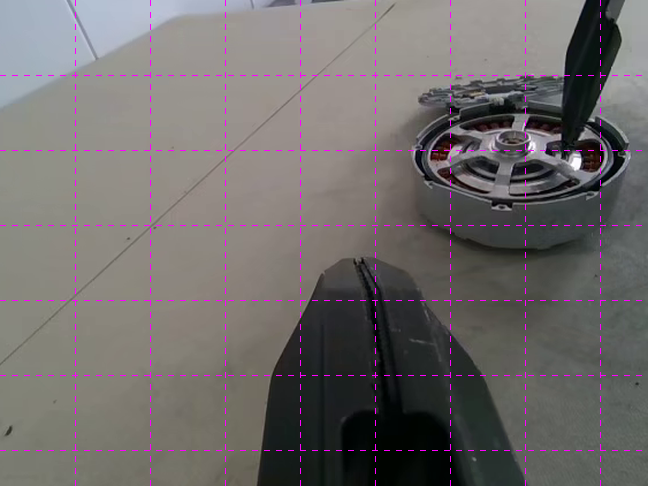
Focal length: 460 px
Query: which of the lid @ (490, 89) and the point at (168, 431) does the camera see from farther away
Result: lid @ (490, 89)
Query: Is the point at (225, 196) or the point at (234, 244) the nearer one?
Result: point at (234, 244)
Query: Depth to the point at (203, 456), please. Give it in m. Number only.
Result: 0.156
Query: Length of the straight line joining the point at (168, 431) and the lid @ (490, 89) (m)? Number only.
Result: 0.255
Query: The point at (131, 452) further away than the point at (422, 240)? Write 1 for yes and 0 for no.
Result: 0
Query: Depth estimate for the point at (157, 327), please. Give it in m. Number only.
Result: 0.206
